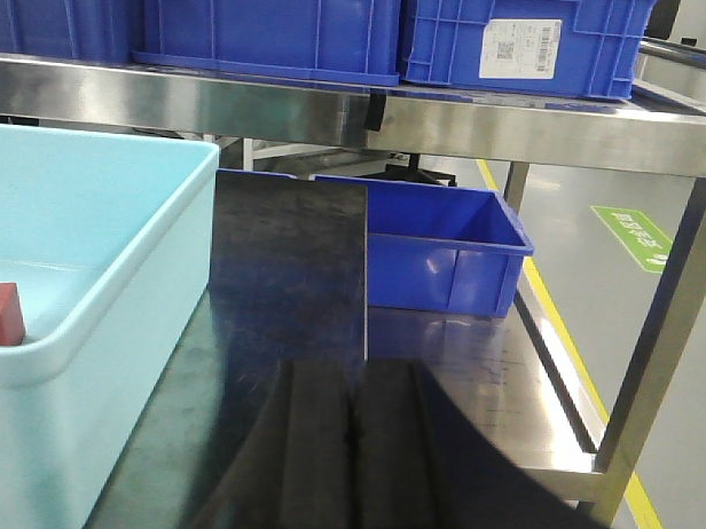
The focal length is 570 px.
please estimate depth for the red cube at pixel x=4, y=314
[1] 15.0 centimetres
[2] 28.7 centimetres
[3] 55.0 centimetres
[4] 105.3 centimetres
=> [2]
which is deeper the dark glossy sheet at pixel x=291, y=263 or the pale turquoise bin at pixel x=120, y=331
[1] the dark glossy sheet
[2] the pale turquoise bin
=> [1]
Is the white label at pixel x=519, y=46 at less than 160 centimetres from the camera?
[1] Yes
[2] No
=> [1]
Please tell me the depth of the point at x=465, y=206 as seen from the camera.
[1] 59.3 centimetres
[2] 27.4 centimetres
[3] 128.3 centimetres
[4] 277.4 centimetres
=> [3]
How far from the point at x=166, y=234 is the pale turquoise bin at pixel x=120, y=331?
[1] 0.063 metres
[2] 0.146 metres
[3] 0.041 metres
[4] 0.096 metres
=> [1]
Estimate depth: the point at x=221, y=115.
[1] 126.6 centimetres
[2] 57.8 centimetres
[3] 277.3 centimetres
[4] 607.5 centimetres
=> [2]
